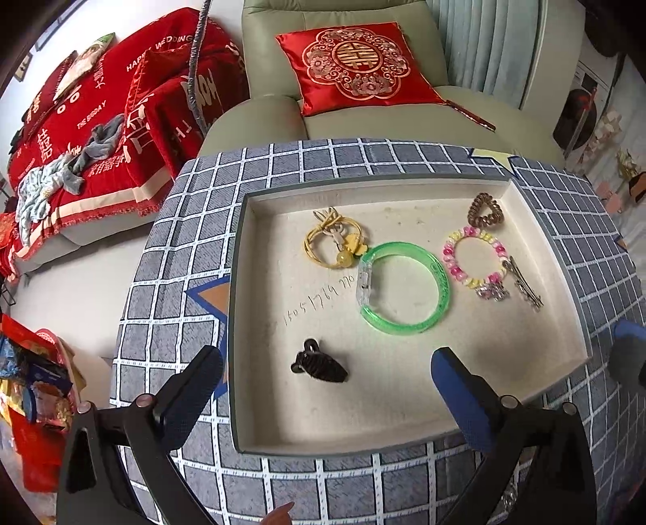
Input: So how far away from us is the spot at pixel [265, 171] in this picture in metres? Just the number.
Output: 0.286
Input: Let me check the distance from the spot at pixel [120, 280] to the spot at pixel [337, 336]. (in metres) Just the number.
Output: 1.186
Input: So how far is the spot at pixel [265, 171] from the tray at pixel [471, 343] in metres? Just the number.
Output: 0.290
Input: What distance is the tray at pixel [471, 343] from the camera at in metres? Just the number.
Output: 0.165
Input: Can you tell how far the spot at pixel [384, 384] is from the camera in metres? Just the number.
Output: 0.159
